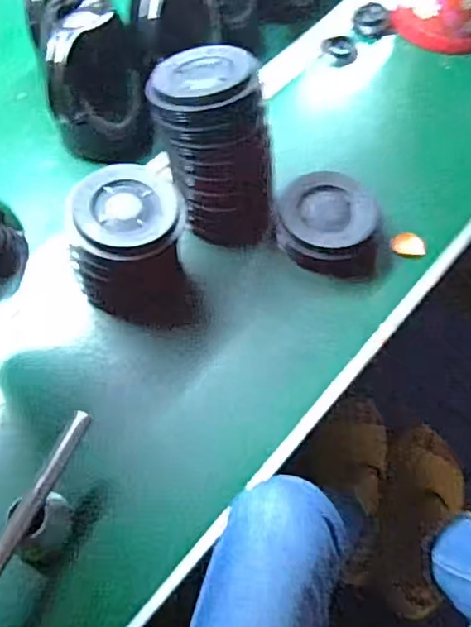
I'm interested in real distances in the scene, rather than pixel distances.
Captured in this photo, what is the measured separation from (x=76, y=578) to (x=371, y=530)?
0.503 m

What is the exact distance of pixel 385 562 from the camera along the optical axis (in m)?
0.936

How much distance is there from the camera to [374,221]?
2.312 feet

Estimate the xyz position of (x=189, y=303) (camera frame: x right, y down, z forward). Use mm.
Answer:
(-54, -13, 699)

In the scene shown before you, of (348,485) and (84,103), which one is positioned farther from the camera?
(348,485)

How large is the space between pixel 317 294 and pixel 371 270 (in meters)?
0.069

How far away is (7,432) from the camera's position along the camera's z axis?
0.641m

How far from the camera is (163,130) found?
0.661 m

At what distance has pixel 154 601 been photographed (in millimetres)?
575

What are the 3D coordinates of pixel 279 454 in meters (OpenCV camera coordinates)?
(0.044, 0.144, 0.648)

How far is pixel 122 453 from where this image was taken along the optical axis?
631 mm

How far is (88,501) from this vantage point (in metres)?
0.606

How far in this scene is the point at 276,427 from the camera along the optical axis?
2.312 feet

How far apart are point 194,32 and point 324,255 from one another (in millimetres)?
333

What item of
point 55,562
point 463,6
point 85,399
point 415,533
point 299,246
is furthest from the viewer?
point 415,533

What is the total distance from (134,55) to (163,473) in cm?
49.4

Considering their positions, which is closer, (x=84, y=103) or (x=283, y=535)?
(x=283, y=535)

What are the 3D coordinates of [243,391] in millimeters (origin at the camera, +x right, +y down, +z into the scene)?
(8, 87, 697)

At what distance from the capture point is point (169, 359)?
0.679 metres

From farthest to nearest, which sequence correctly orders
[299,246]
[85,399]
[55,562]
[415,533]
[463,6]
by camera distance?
[415,533], [463,6], [299,246], [85,399], [55,562]

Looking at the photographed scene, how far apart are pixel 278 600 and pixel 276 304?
12.60 inches

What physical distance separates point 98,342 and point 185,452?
15.2 centimetres

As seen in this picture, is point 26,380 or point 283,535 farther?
point 26,380
